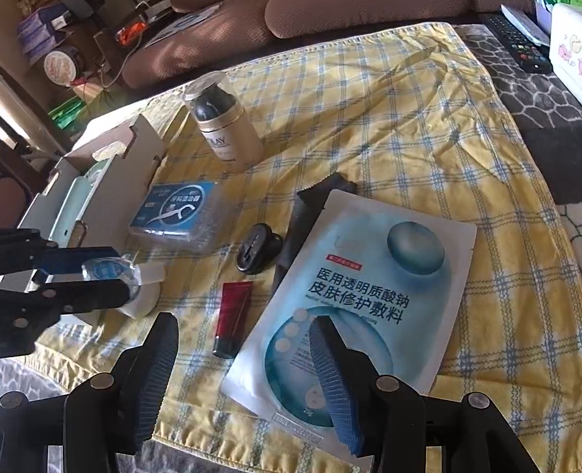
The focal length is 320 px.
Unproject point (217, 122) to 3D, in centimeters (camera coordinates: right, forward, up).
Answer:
(-6.4, 27.2, 10.3)

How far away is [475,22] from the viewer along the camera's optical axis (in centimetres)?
69.1

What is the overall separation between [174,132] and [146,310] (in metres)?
0.28

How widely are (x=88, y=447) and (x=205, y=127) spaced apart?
0.28 meters

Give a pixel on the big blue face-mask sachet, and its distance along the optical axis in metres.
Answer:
(354, 297), 0.195 metres

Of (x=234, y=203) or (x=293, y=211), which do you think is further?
(x=234, y=203)

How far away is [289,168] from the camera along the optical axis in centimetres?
29.3

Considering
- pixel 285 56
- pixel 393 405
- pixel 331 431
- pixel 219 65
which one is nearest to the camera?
pixel 393 405

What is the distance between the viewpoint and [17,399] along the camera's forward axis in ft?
0.17

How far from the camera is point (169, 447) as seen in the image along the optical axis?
17.0 centimetres

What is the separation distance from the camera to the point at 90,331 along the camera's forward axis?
24.7 cm

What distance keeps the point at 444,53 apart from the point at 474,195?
243 millimetres

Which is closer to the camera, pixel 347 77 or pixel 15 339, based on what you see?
pixel 15 339

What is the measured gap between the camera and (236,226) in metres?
0.27

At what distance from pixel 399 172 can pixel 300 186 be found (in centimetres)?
8.6

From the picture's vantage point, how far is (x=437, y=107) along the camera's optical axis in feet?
0.92

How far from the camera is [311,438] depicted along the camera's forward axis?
15.2cm

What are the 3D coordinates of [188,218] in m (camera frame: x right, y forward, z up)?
(-0.083, 0.253, 0.015)
